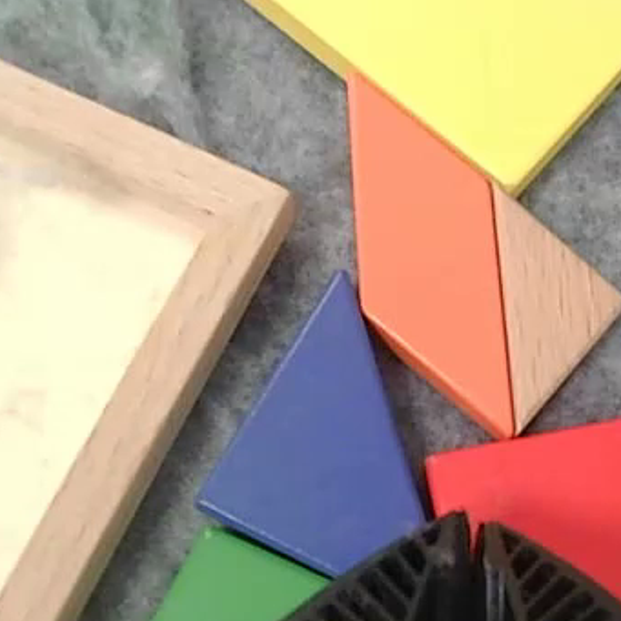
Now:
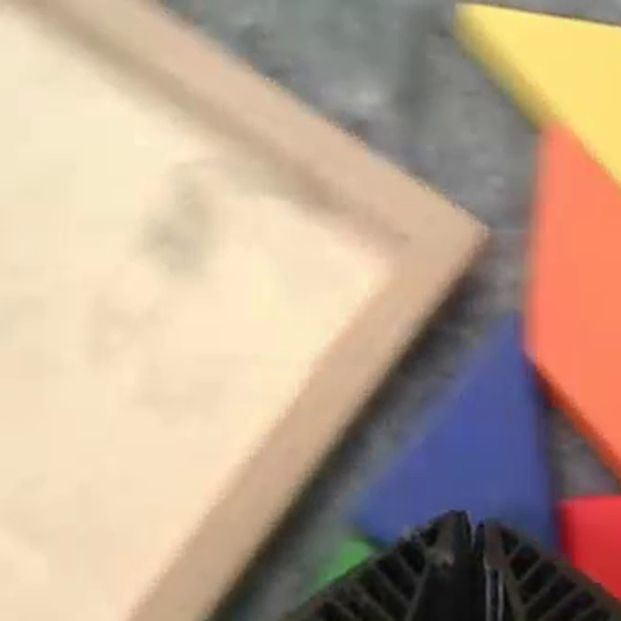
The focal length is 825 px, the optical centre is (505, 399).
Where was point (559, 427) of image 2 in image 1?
[409, 387]
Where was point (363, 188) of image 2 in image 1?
[152, 166]
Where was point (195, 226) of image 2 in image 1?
out of view
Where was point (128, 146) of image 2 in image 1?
out of view
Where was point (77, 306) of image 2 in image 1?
out of view
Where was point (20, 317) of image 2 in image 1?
out of view
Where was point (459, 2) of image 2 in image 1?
out of view
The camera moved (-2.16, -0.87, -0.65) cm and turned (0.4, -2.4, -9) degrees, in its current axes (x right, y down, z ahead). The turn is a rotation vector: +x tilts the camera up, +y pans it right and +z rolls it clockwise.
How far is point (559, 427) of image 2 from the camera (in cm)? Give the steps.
Match in image 1: (409, 387)
Lens distortion: small
Without the rotation = (409, 387) rotated by (-0.4, 2.4, 9) degrees = (446, 381)
Disparity in x = 446 - 559 = -113 px
Pixels from centre = 446 - 505 = -59 px
Depth = (focal length * move right - pixels from centre * move ahead) / disparity = (825 * (-2.16) - (-59) * (-0.65)) / (-113) = (-1782 - 38.35) / (-113) = -1820.35 / (-113) = 16.1 cm
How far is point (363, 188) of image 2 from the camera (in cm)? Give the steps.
Match in image 1: (152, 166)
Lens distortion: small
Without the rotation = (152, 166) rotated by (-0.4, 2.4, 9) degrees = (232, 127)
Disparity in x = 232 - 363 = -131 px
Pixels from centre = 232 - 505 = -273 px
Depth = (focal length * move right - pixels from centre * move ahead) / disparity = (825 * (-2.16) - (-273) * (-0.65)) / (-131) = (-1782 - 177.45) / (-131) = -1959.45 / (-131) = 15.0 cm
